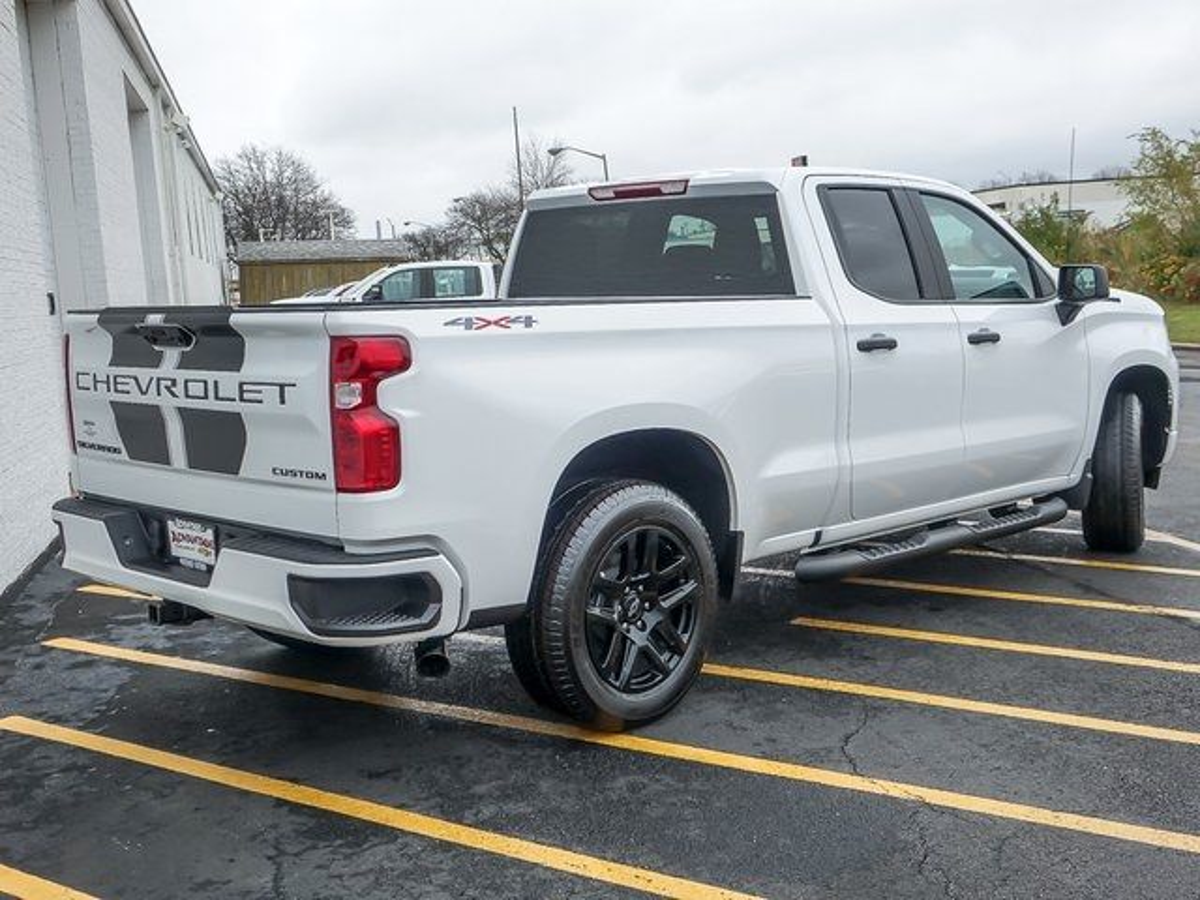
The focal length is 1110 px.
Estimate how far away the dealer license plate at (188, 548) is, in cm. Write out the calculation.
Endpoints: (191, 521), (191, 568)
True size ~ 15.7 cm
Size in pixels = 568 - 521 = 47 px
Distance from the camera = focal length * true size / size in pixels = 1110 * 15.7 / 47 = 370.8 cm
